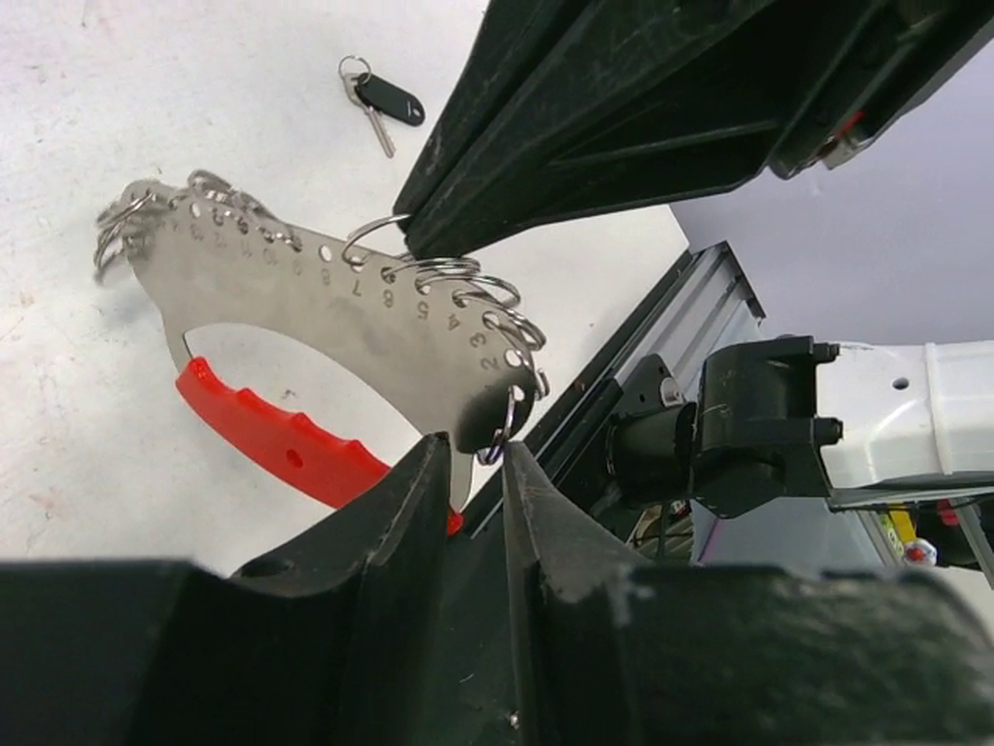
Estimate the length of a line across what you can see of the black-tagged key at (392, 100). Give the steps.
Physical size ≈ 4.6 cm
Opposite edges: (357, 82), (423, 117)
Size in pixels = sqrt((423 - 357)^2 + (117 - 82)^2) = 75 px
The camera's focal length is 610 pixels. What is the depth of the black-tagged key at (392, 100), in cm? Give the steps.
Depth = focal length * physical size / size in pixels = 610 * 4.6 / 75 = 37.4 cm
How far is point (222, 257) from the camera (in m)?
0.168
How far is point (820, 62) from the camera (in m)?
0.099
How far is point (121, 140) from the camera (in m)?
0.264
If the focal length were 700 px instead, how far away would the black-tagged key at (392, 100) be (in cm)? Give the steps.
Depth = focal length * physical size / size in pixels = 700 * 4.6 / 75 = 42.9 cm
